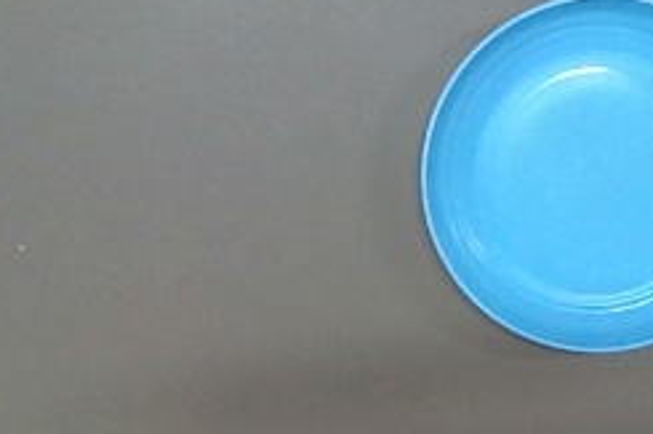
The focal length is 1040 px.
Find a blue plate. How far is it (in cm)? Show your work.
Location: (598, 174)
Edge pixels: (559, 0), (645, 344)
Size in pixels = sqrt((645 - 559)^2 + (344 - 0)^2) = 355 px
Real size: about 19.6 cm
Distance from the camera = focal length * real size / size in pixels = 1040 * 19.6 / 355 = 57.4 cm
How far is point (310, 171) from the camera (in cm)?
59.2
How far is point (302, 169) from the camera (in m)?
0.592
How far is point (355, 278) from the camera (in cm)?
59.9
